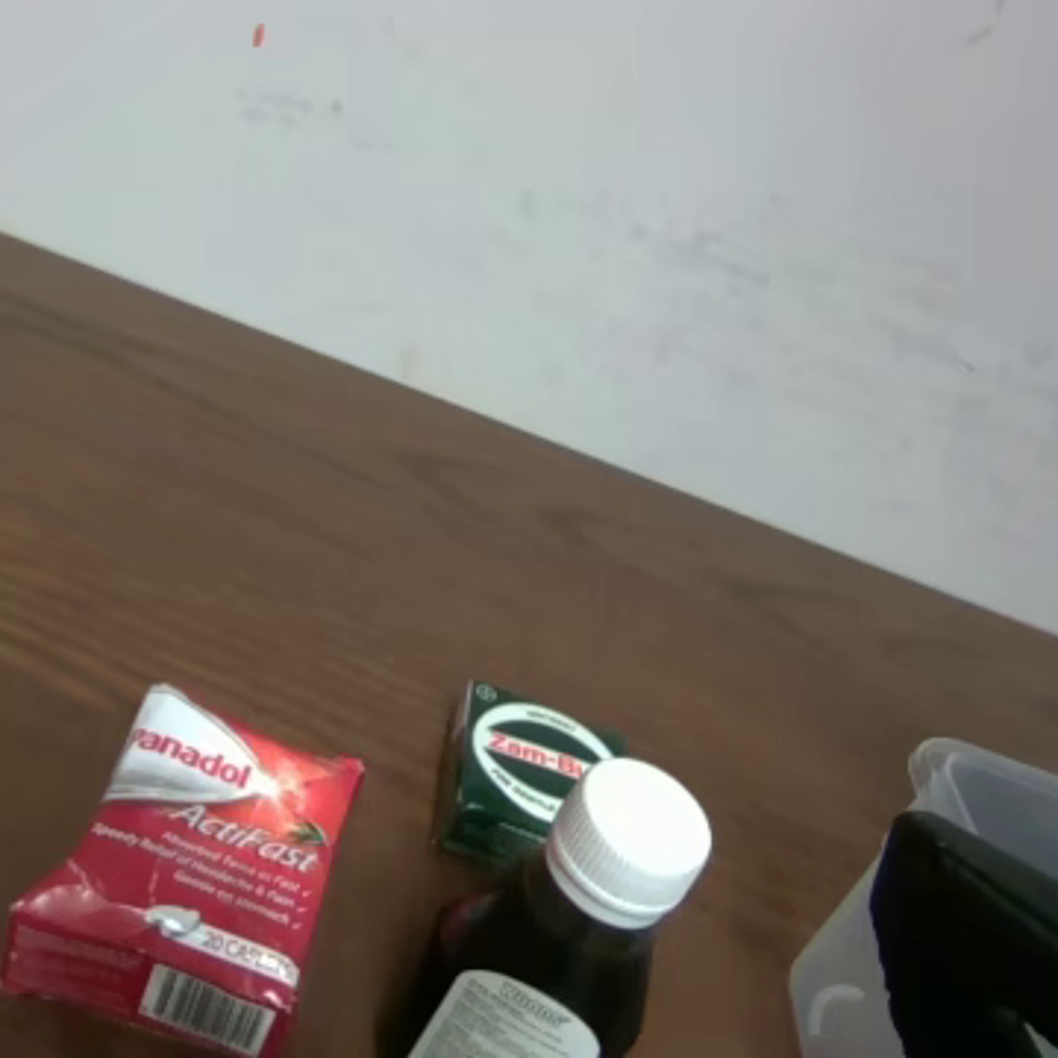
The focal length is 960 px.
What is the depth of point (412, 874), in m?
0.307
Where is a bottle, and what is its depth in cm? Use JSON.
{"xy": [533, 968], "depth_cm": 20.6}
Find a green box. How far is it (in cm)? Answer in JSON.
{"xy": [521, 747], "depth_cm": 33.5}
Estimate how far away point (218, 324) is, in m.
0.617
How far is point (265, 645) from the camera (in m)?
0.375
